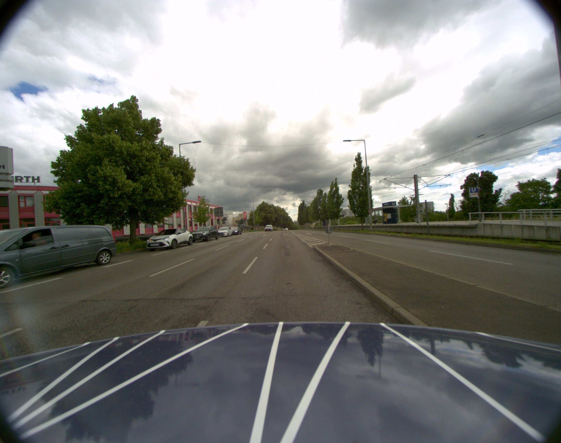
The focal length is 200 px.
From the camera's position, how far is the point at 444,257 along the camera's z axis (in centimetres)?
814

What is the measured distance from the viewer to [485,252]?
357 inches

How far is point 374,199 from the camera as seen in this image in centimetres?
2539

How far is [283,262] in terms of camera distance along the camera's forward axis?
8.25 metres

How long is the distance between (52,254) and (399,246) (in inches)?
617

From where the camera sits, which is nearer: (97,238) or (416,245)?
(97,238)

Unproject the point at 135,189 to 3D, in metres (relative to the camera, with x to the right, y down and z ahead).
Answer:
(-9.99, -2.30, 13.44)

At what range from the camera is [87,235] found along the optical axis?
8.27 m

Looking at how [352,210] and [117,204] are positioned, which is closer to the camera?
[117,204]

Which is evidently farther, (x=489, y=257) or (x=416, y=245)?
(x=416, y=245)

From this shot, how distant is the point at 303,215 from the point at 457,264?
2497 inches

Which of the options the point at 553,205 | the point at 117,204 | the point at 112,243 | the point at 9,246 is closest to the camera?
the point at 9,246

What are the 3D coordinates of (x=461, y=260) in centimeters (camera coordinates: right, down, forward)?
(678, 140, 742)

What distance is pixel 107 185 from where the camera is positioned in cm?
1190

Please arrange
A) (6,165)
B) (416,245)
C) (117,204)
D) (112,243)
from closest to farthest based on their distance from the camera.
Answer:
1. (112,243)
2. (416,245)
3. (117,204)
4. (6,165)

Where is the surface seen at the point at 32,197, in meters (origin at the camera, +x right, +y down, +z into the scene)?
(-33.74, -3.52, 26.66)

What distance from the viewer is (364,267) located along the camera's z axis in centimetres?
647

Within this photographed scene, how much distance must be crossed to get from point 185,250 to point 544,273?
16287mm

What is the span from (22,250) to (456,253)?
16.3 meters

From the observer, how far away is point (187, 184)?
18.3 m

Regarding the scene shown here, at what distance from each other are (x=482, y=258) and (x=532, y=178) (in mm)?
79707

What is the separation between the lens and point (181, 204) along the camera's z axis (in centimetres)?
1937

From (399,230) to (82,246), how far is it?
30.8m
